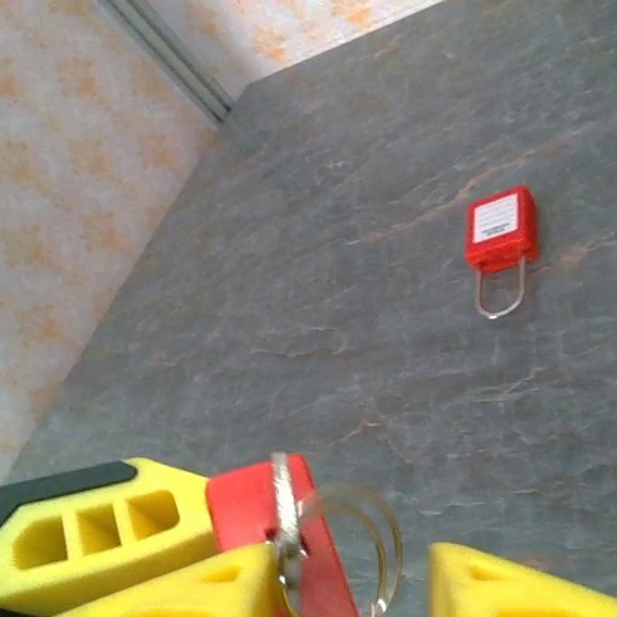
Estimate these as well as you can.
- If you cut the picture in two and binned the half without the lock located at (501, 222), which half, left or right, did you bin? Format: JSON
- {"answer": "left"}
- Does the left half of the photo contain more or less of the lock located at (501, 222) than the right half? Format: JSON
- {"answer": "less"}
